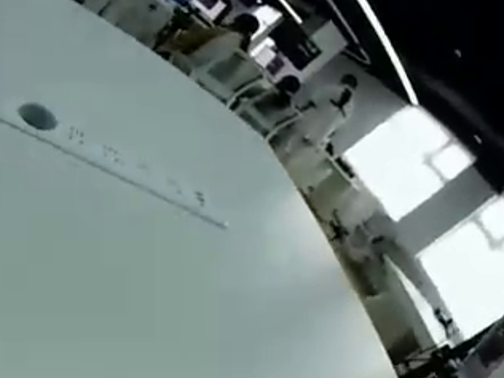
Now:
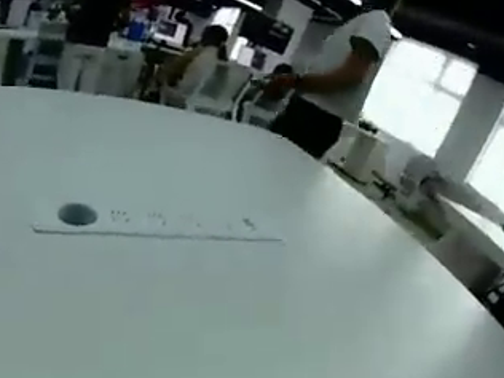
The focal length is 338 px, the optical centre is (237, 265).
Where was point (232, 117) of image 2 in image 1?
[226, 103]
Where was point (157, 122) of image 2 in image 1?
[154, 74]
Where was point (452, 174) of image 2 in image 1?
[406, 244]
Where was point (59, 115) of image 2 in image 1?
[69, 26]
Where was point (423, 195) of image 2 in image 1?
[371, 251]
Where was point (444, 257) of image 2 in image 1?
[373, 313]
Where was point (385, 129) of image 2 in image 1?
[361, 178]
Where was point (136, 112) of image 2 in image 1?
[140, 56]
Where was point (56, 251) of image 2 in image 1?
[2, 143]
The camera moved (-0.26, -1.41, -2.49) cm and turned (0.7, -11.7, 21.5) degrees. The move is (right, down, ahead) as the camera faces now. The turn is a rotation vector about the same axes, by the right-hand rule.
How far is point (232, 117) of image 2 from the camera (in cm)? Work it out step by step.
Same point in image 1: (226, 103)
Lens distortion: too large to triangulate
Depth: about 254.9 cm
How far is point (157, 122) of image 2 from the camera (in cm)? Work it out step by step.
Same point in image 1: (154, 74)
Lens distortion: too large to triangulate
Depth: about 67.7 cm
